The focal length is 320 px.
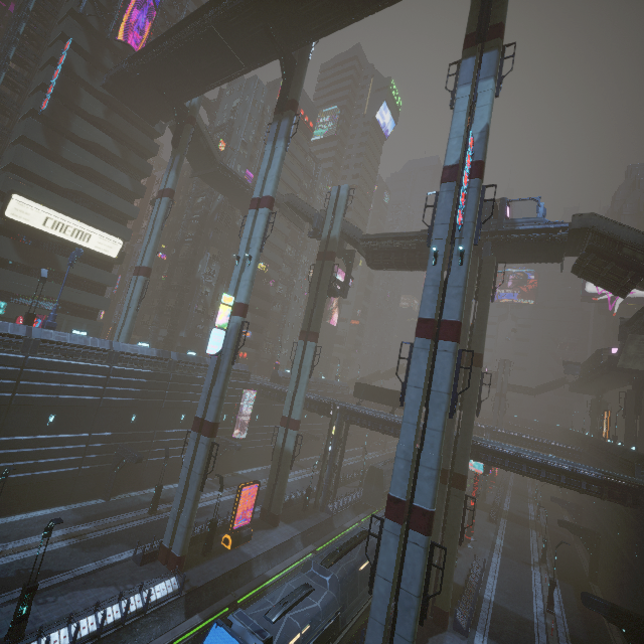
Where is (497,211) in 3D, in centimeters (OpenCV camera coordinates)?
(1697, -1065, 3112)

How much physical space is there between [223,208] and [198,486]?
1631 inches

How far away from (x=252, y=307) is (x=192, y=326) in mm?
11228

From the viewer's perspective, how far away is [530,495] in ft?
211

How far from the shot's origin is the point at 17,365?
934 inches

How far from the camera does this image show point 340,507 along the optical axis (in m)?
38.1

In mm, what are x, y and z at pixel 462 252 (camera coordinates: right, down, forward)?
(7254, -3614, 16641)

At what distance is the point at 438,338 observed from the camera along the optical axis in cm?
1638

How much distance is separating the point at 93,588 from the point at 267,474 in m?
26.6

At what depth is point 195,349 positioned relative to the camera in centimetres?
5081

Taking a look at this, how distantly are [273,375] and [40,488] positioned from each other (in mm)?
29340

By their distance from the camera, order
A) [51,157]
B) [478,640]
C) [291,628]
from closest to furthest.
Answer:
[291,628]
[478,640]
[51,157]

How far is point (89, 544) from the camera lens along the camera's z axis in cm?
2298

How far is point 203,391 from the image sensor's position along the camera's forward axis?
80.3ft

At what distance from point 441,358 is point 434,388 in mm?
1539

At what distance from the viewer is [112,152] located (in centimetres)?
3778

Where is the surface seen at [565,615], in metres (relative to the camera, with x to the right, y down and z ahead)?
(20.11, 24.27, 26.64)

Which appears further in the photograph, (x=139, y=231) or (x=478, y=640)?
(x=139, y=231)

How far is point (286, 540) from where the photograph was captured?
95.2 feet

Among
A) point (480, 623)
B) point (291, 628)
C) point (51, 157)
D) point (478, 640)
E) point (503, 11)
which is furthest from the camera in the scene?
point (51, 157)

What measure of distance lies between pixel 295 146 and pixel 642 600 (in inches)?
2813

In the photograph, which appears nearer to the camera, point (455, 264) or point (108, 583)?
point (455, 264)

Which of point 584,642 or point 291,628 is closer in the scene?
point 291,628
